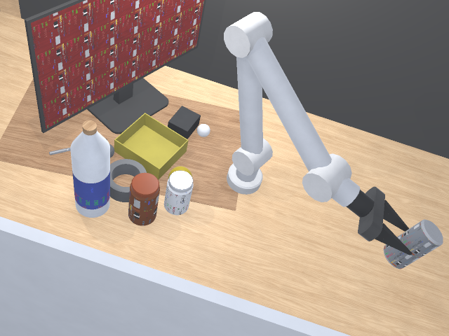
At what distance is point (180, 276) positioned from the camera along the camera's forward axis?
1279 millimetres

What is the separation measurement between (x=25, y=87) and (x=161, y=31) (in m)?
0.454

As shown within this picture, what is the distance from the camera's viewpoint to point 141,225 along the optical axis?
1.338m

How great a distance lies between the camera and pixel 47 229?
1.291 meters

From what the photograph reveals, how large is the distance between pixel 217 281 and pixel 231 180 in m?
0.295

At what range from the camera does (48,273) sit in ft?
2.747

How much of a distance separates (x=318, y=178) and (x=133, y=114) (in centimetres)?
67.9

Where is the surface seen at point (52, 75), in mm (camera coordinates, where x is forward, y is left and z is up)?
(1251, 417, 223)

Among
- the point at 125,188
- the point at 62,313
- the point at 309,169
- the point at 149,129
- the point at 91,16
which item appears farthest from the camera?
the point at 149,129

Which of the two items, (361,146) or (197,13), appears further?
(361,146)

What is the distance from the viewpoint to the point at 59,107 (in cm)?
134.8

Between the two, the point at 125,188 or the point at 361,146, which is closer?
the point at 125,188

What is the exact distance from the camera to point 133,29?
4.504 ft

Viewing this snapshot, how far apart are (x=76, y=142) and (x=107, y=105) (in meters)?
0.435

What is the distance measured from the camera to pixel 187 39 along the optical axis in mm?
1607

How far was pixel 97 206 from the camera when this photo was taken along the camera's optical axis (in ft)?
4.251

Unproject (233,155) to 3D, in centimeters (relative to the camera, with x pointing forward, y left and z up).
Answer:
(138.4, -2.5, 3.3)
